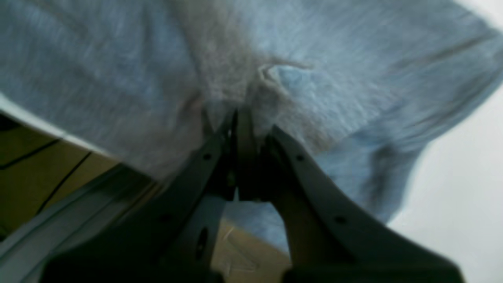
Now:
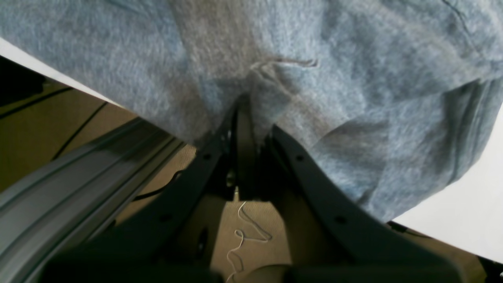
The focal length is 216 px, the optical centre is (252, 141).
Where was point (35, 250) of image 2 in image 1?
out of view
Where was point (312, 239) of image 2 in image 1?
on the gripper
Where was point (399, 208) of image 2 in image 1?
hidden
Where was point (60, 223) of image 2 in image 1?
hidden
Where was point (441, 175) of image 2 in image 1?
hidden
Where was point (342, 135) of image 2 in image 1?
hidden
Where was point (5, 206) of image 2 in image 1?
[9, 250]
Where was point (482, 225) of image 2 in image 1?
hidden
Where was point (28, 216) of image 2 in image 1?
[30, 259]
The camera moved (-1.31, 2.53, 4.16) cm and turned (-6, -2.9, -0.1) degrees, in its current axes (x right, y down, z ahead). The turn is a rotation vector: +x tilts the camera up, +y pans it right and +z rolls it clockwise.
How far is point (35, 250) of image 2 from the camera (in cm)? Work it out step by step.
Same point in image 1: out of view, so can't triangulate
Estimated depth ≈ 15.1 cm
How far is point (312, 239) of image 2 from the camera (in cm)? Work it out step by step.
Same point in image 1: it moves with the camera, so can't triangulate
Estimated depth ≈ 6.4 cm
